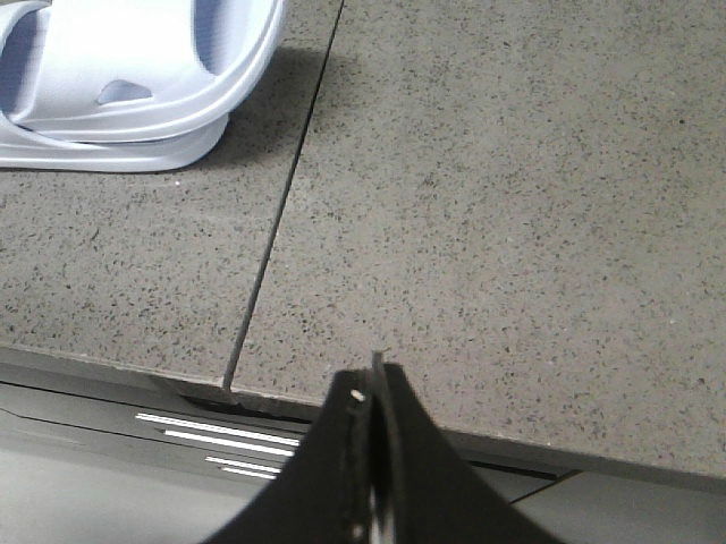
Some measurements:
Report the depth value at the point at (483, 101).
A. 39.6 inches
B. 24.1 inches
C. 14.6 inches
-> C
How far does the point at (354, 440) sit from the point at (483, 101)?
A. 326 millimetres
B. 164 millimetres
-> A
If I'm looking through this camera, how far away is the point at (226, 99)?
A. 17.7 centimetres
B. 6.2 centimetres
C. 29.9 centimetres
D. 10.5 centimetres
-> C
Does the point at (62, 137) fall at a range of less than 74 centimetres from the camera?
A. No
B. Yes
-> B
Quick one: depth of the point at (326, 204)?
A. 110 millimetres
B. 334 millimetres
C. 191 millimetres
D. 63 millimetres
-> B
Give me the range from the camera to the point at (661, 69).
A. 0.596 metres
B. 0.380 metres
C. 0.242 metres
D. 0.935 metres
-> B
